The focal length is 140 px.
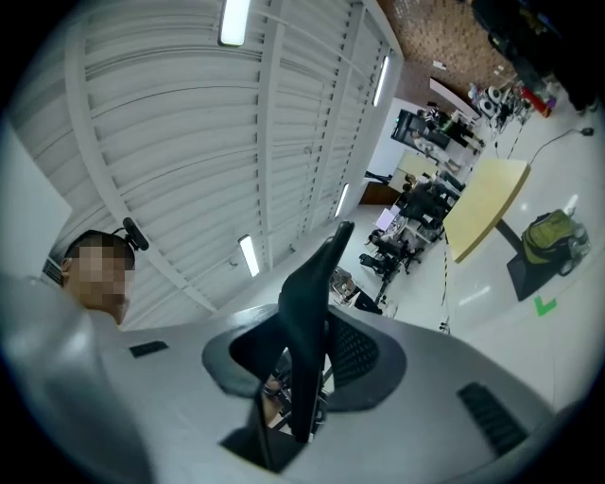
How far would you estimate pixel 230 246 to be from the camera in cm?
243.7

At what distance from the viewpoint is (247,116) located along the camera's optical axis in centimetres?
131.6

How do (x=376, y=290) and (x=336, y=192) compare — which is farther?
(x=336, y=192)

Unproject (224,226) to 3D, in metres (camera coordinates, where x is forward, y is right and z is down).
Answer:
(2.098, -1.249, -0.203)

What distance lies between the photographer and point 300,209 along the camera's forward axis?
356.7 cm

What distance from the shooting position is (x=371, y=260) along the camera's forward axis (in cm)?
384.8

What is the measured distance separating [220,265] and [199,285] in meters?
0.564

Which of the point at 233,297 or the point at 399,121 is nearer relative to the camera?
the point at 233,297

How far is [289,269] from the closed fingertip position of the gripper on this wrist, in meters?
3.899

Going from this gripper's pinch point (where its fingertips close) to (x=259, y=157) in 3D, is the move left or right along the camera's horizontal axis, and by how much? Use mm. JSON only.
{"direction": "left", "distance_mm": 594}

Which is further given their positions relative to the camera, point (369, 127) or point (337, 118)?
point (369, 127)

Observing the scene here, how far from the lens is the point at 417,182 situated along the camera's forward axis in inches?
94.68

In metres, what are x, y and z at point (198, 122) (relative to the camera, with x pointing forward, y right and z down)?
(0.982, -1.038, -1.152)

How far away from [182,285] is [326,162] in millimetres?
3503

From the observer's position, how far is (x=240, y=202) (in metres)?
2.082

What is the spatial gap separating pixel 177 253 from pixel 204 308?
1.786 m

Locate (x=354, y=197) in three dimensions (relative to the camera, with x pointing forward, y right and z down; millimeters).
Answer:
(5530, 2057, -1715)

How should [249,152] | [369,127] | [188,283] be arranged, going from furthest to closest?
[369,127] → [188,283] → [249,152]

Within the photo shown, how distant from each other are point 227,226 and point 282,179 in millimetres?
1248

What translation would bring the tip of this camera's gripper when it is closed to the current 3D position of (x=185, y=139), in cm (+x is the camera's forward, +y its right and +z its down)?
(89.4, -115.2, -103.7)

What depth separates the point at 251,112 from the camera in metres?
1.322

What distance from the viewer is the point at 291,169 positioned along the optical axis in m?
2.467

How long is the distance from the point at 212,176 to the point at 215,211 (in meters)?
0.509

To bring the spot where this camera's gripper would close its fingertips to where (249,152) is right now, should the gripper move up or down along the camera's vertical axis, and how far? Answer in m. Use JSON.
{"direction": "up", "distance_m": 1.200}

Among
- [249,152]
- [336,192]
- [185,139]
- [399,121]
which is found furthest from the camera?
[399,121]

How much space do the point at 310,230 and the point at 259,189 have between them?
2.484 metres

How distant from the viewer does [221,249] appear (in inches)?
90.86
